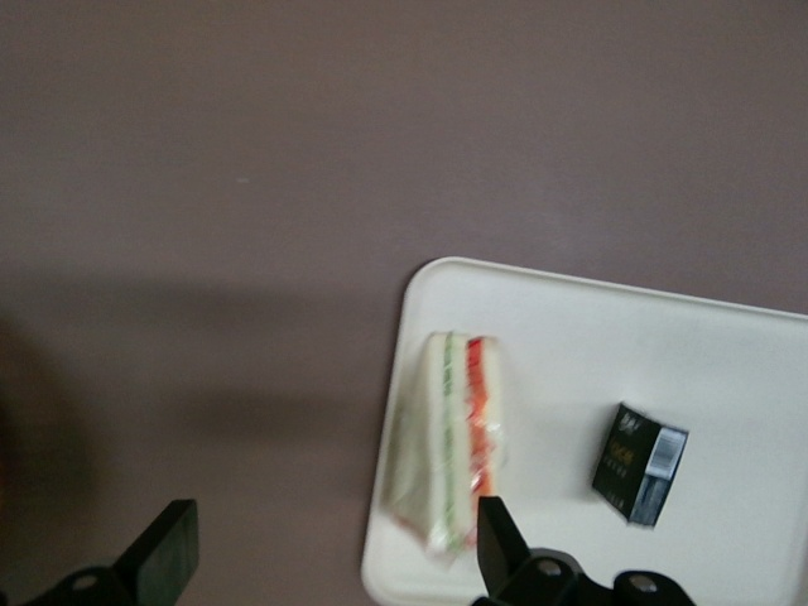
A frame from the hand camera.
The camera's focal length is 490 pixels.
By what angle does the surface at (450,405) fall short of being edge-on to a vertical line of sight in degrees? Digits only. 43
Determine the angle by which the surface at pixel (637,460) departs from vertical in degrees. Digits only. 3
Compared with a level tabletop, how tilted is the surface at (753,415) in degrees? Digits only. 0
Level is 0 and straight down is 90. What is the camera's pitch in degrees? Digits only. 83
